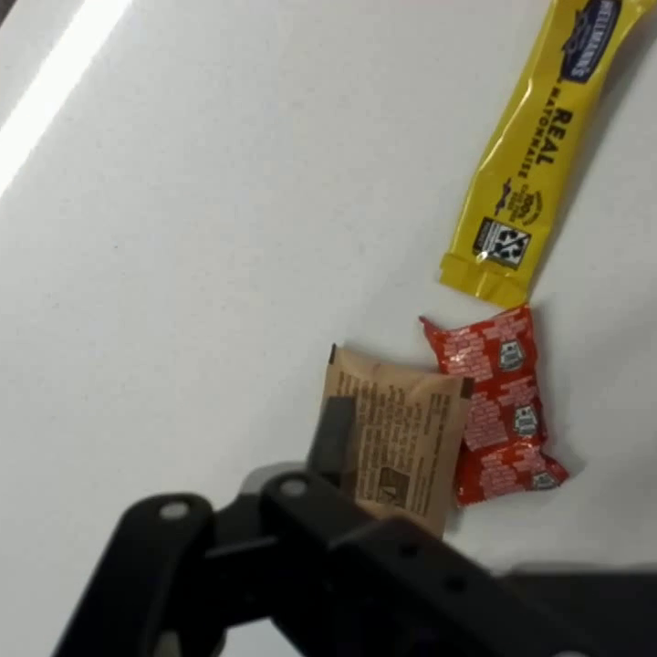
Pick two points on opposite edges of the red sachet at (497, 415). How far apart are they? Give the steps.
Real size ≈ 5.9 cm
Opposite edges: (478, 322), (513, 492)
Size in the image = √((513 - 478)² + (492 - 322)²) = 174 px
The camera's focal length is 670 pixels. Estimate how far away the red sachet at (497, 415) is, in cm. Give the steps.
Distance from the camera = focal length · real size / size in the image = 670 · 5.9 / 174 = 22.7 cm
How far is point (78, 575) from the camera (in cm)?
25.7
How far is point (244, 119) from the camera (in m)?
0.209
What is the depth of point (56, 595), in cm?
26.1
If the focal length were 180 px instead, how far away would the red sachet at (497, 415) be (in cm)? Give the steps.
Distance from the camera = focal length · real size / size in the image = 180 · 5.9 / 174 = 6.1 cm
